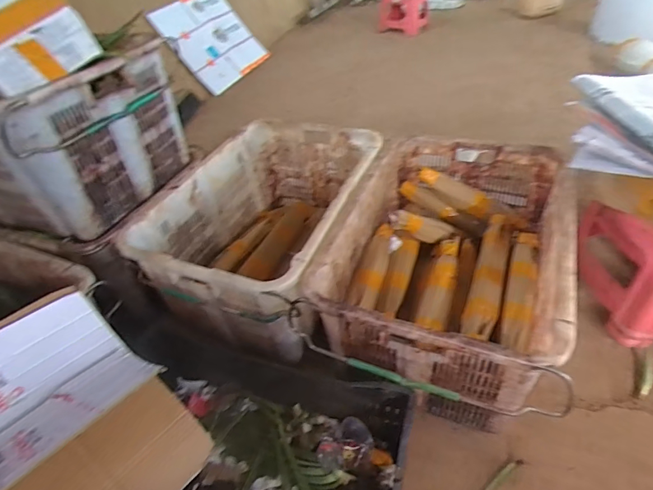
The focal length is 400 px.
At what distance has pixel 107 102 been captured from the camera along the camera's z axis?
2.805 ft

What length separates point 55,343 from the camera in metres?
0.690

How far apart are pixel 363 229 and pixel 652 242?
64.1 cm

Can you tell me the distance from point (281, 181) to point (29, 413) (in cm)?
98.3

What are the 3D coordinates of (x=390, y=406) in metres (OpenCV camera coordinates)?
(0.124, 0.316, 0.788)

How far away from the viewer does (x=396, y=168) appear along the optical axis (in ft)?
3.771

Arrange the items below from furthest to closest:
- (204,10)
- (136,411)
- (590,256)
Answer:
(204,10) > (590,256) > (136,411)

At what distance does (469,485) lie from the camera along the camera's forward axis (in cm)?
81.0

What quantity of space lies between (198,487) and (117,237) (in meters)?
0.539

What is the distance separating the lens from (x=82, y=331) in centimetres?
72.5

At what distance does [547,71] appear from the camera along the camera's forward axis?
2.434 meters

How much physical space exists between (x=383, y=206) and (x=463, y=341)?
1.783 feet

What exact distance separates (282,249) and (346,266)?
0.349 m

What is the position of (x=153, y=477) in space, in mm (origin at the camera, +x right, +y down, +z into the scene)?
(-265, 354, 615)

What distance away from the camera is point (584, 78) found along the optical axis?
37.47 inches

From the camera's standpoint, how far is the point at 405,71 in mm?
2422

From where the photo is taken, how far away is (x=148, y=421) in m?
0.638

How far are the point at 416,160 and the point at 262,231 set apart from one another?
49.8cm

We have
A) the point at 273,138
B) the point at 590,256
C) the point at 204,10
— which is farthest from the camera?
the point at 204,10

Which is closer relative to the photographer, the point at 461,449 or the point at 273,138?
the point at 461,449

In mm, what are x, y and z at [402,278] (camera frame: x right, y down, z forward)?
(193, 85, 1027)

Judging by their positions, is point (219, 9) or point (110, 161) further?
point (219, 9)
